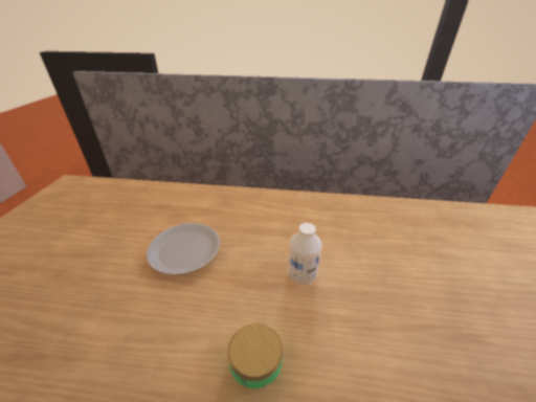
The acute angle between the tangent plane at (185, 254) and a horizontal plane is 0°.
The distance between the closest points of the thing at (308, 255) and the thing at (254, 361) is 0.12m.
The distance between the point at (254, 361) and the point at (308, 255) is 0.19m.
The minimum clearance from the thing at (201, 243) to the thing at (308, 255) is 0.16m.
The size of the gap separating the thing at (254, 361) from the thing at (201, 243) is 0.17m.
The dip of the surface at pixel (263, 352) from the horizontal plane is 0°.
